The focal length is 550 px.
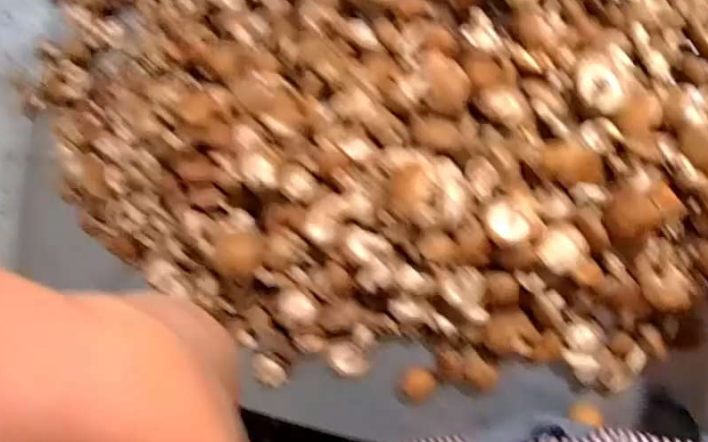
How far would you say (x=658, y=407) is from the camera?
564 mm

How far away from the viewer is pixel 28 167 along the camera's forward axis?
0.957 m

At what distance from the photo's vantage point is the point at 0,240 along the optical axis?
948mm

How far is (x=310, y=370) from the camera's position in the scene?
735 millimetres
